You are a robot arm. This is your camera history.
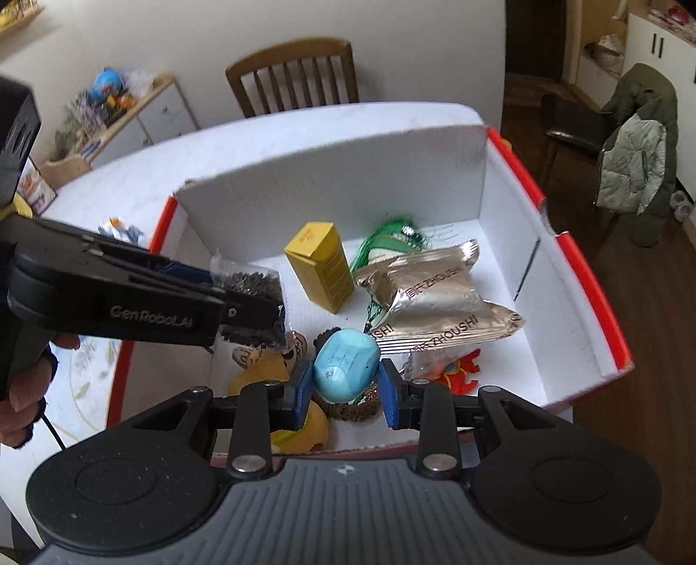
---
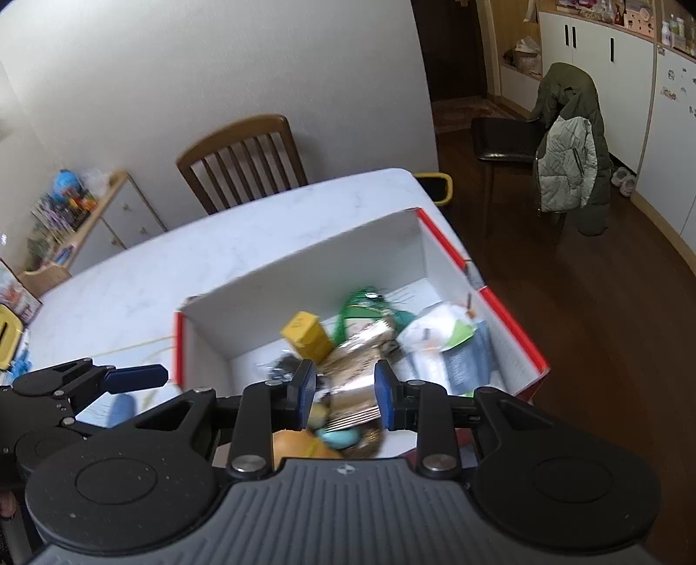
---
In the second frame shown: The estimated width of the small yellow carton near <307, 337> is 3.5 cm.
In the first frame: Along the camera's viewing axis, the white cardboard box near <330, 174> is 25.8 cm out.
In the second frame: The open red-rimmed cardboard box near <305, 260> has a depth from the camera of 32.7 cm.
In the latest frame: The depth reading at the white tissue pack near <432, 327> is 27.7 cm.
